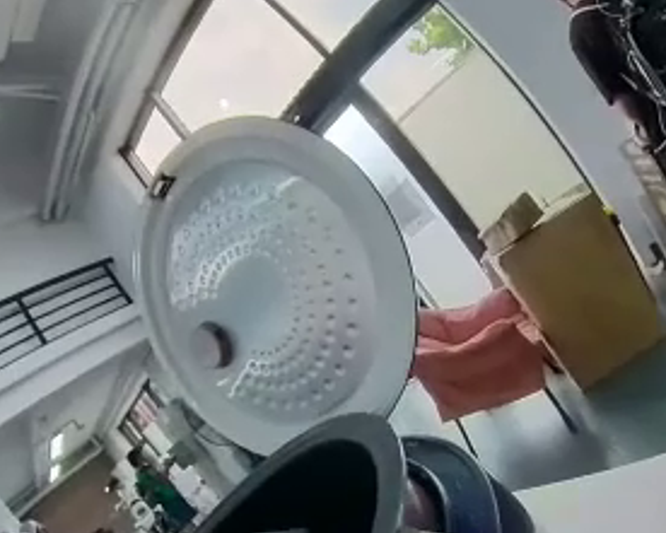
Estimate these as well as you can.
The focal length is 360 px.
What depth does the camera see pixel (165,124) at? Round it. 4.27 meters
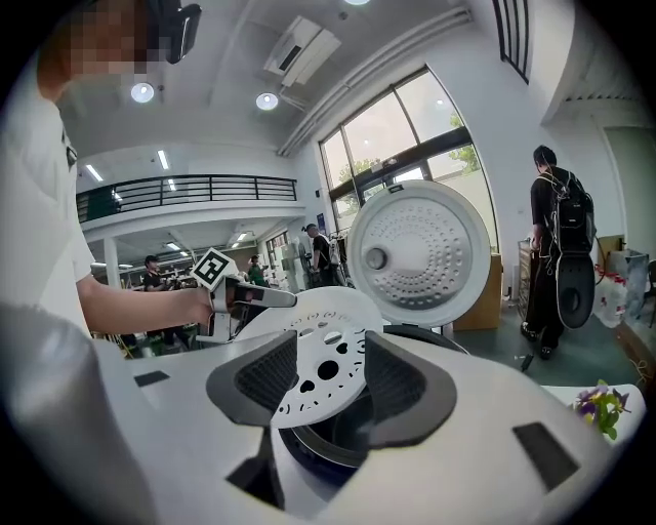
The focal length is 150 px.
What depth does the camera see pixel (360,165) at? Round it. 3.46 meters
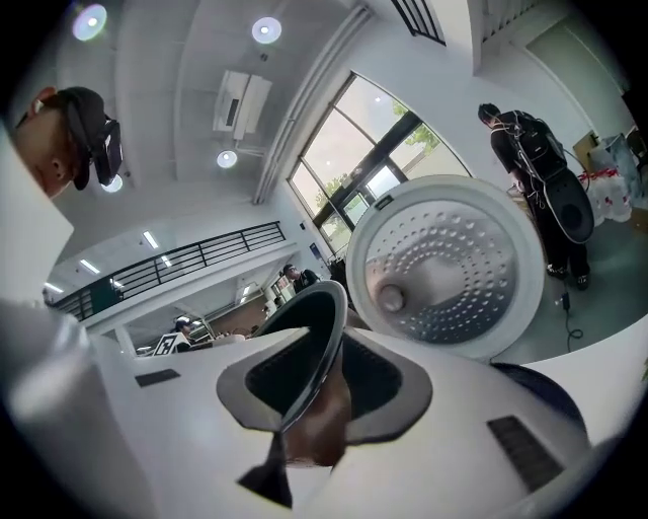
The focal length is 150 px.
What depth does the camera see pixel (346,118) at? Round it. 2.75 meters
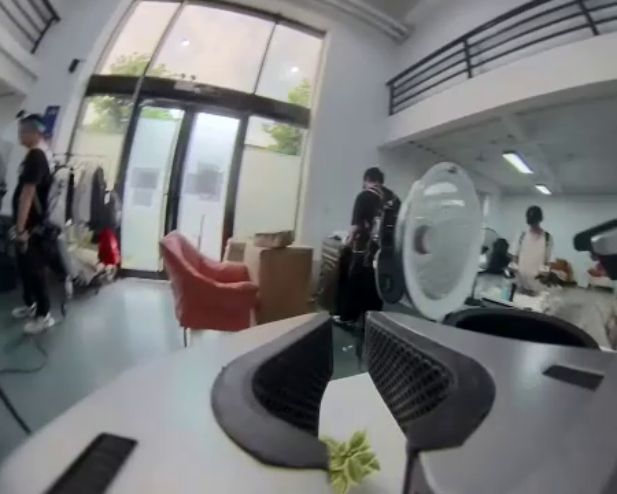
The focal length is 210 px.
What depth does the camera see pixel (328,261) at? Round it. 2.48 meters
